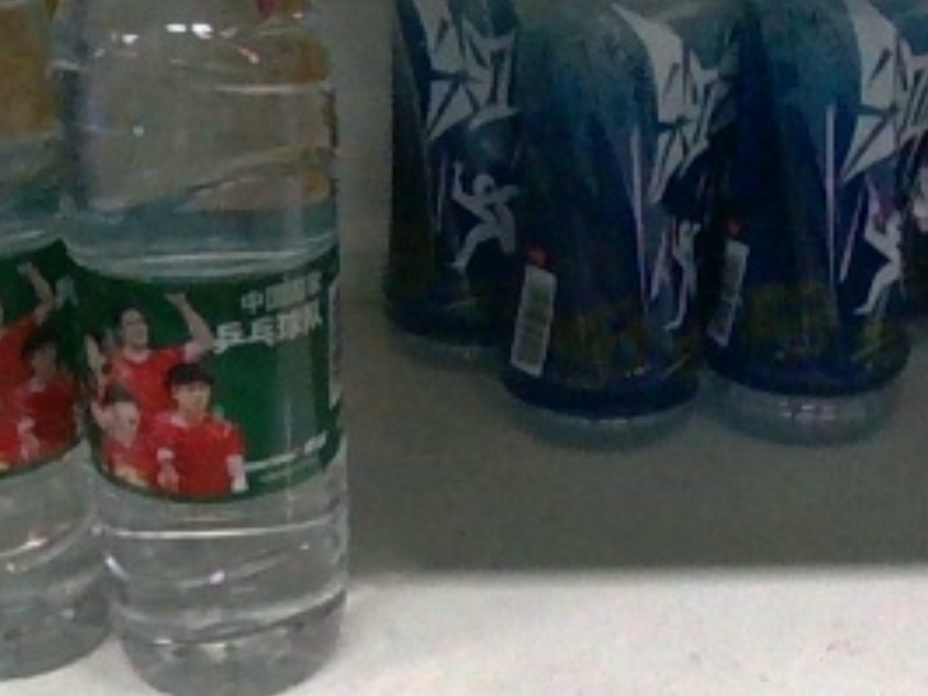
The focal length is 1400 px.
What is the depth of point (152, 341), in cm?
30.5
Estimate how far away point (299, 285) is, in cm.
30.9
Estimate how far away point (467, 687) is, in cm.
36.6
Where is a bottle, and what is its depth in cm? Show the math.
Position in the image: (194, 61)
Edge pixels: (66, 212), (335, 195)
Size in the image = sqrt((335 - 66)^2 + (212 - 195)^2) = 270 px
True size: about 5.8 cm
Distance = focal length * true size / size in the image = 1400 * 5.8 / 270 = 30.1 cm
